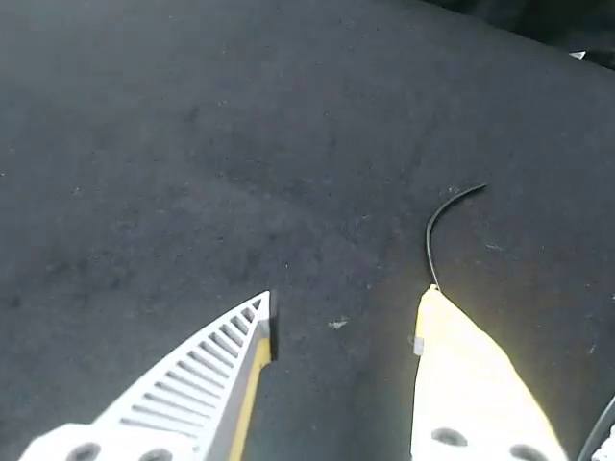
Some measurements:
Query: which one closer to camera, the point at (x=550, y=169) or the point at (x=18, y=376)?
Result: point at (x=18, y=376)
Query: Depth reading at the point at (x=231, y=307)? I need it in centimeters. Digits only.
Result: 21.6
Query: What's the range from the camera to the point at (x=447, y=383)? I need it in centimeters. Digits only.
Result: 8.9
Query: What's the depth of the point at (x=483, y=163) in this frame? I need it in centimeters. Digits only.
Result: 28.6
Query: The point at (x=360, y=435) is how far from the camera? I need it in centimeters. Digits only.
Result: 19.2
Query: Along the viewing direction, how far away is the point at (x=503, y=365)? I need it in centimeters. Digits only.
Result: 9.4
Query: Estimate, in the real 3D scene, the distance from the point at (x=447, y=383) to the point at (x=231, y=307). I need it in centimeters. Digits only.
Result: 14.3
